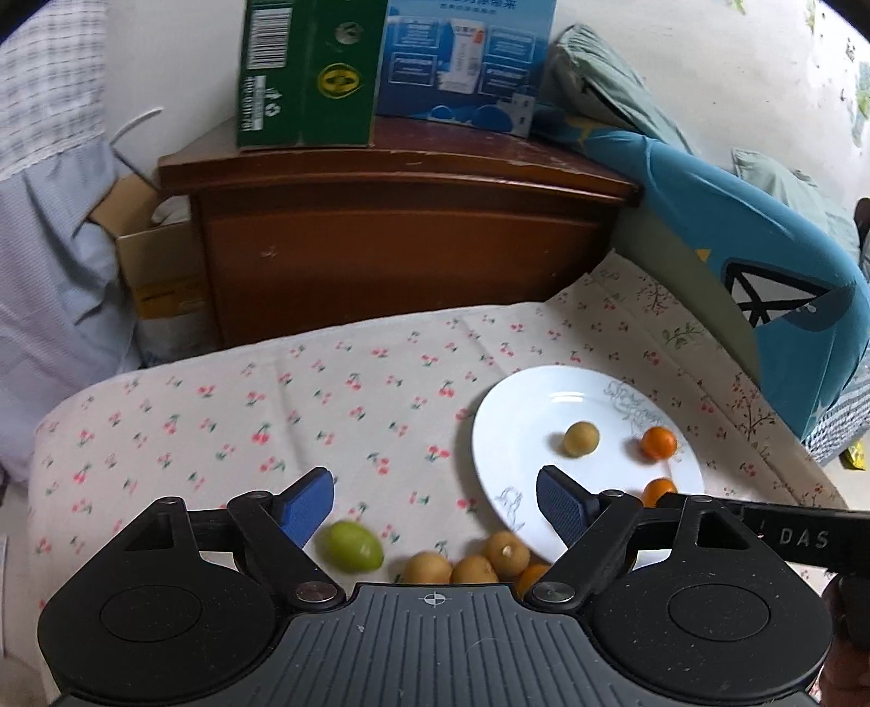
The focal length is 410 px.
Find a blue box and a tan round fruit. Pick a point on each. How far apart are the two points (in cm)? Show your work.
Blue box: pixel (463, 55), depth ≈ 44.0 cm
Tan round fruit: pixel (580, 439), depth ≈ 29.4 cm
Difference across the image ≈ 50.5 cm
Depth difference = 44.0 - 29.4 = 14.6 cm
Straight-line distance = √(difference across the image² + depth difference²) = √(50.5² + 14.6²) = 52.6 cm
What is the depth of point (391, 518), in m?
0.25
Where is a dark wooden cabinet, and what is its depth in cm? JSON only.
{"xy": [403, 229], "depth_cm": 37.3}
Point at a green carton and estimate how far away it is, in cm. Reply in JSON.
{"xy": [305, 71], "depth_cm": 23.8}
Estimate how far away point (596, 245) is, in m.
0.45
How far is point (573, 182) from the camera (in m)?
0.37
